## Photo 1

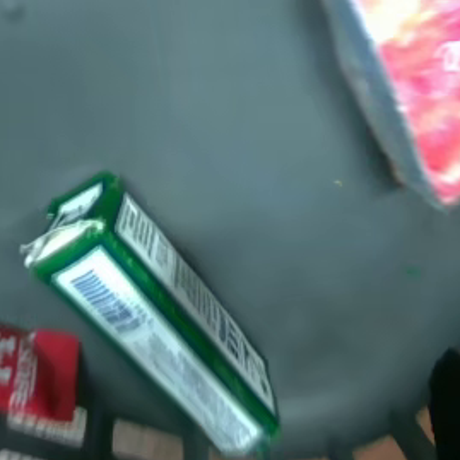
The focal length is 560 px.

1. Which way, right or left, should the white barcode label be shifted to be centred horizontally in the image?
Right
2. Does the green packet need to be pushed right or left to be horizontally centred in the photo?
Right
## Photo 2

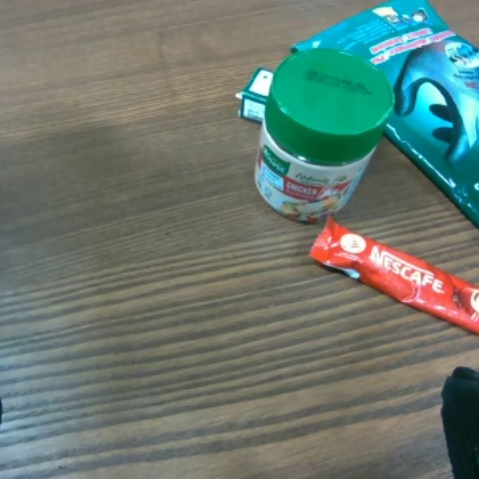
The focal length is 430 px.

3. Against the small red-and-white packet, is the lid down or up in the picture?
Up
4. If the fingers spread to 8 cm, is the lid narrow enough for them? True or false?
True
